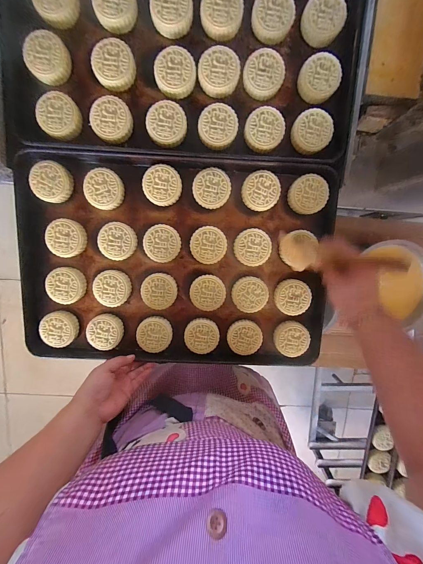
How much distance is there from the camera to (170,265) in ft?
1.688

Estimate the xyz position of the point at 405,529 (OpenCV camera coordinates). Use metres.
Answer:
(0.149, 0.191, 0.191)

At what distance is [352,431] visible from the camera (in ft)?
4.413

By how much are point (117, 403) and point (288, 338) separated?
0.346 m

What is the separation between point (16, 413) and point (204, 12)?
1.803m

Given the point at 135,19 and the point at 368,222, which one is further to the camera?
the point at 368,222

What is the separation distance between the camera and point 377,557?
17.9 cm

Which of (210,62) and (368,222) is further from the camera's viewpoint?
(368,222)

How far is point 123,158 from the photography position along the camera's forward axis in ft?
1.505

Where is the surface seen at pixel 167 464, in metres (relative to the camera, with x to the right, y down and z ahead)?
(-0.040, 0.169, 0.230)

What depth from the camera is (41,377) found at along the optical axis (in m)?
1.434

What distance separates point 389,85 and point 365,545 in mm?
635

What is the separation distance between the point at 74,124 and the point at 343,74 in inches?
19.32

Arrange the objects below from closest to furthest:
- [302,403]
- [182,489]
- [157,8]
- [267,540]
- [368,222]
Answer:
[267,540] < [182,489] < [157,8] < [368,222] < [302,403]

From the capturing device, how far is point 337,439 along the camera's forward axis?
122.0 centimetres

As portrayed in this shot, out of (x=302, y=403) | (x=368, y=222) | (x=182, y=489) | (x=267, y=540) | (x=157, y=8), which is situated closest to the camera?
(x=267, y=540)

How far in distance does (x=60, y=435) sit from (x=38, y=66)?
0.596m

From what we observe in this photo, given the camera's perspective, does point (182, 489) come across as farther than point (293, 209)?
No

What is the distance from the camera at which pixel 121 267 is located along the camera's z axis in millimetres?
511

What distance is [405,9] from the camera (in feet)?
1.353

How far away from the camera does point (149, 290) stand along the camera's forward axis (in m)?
0.494

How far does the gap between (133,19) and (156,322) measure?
543 millimetres

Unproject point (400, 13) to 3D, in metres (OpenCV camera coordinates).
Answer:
(0.310, -0.442, 0.415)
